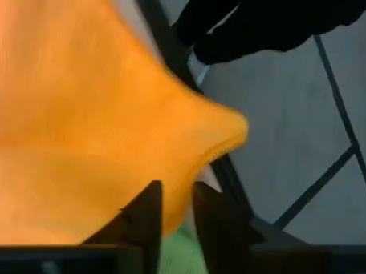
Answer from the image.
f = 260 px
**Question:** How much reach is still needed along the approach axis to get level with the orange towel at (41,120)? Report lengths in centimetres. Return JSON.
**Answer:** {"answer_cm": 4.4}

**Question:** What move in the plane at right angles to the fingers makes the tool tip face the orange towel at (41,120) head-on? Report lengths in centimetres. Return JSON. Positive means right and up.
**Answer:** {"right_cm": -7.3, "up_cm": 2.0}

